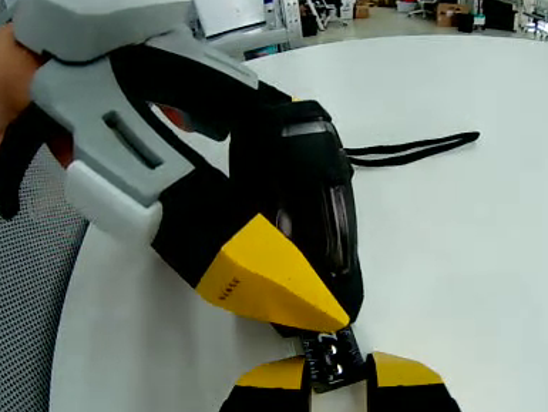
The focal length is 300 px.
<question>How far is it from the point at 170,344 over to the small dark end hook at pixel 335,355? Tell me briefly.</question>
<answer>Estimated: 8.9 cm.</answer>
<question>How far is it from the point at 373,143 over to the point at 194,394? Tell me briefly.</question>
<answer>Estimated: 21.2 cm.</answer>
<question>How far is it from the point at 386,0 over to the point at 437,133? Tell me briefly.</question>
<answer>Estimated: 554.2 cm.</answer>
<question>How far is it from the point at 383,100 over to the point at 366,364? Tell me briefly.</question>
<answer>Estimated: 25.6 cm.</answer>
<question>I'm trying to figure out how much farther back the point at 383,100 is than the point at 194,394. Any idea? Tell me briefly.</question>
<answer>Close to 15.7 cm.</answer>
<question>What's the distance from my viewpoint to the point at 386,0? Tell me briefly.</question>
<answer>I'd estimate 412.8 cm.</answer>
